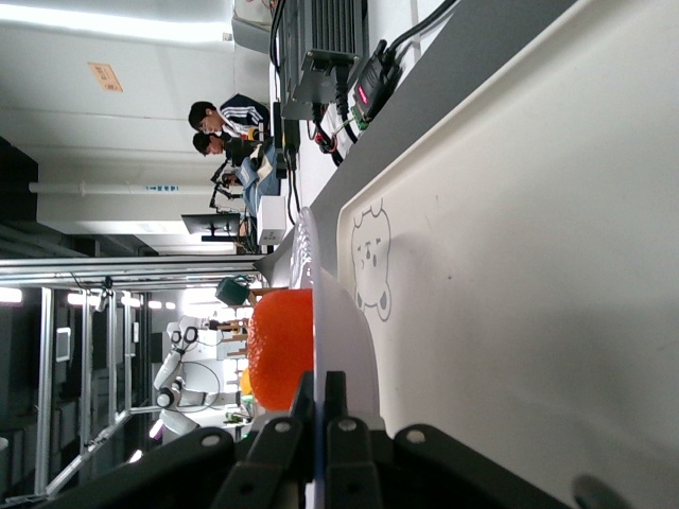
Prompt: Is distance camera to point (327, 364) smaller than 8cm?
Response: No

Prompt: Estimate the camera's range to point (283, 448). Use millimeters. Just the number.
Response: 107

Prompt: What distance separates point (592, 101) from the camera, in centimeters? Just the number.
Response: 13.6

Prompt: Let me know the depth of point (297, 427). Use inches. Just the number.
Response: 4.6

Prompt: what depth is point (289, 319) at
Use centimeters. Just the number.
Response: 20.0

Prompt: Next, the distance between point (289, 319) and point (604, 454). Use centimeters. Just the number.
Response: 13.5

